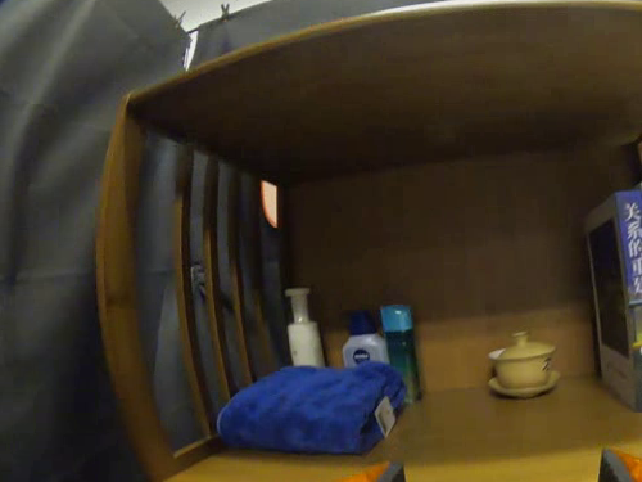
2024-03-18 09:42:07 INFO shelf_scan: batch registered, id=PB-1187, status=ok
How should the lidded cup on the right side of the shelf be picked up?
Keep it upright and hold it gently so the loose lid doesn't slide off.
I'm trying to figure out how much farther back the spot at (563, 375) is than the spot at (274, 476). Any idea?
0.167 m.
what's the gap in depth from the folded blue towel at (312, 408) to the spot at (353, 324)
0.200 m.
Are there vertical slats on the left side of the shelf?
Yes, there are.
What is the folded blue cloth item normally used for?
It looks like a towel, which is normally used for drying things.
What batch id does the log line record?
The log line records batch id PB-1187.
